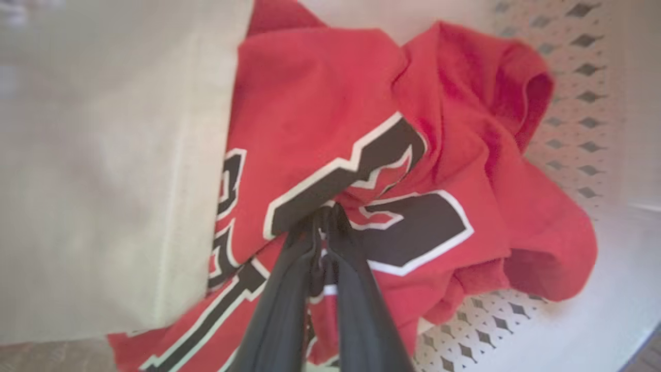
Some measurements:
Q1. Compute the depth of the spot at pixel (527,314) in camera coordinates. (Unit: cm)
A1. about 13.4 centimetres

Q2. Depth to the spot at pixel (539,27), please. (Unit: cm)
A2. about 11.0 centimetres

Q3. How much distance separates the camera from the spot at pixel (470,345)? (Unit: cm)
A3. about 13.6 centimetres

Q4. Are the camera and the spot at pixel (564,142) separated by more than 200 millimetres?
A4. no

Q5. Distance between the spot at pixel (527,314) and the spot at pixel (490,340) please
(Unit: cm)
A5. about 2.5 centimetres

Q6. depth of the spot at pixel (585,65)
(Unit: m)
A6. about 0.103 metres

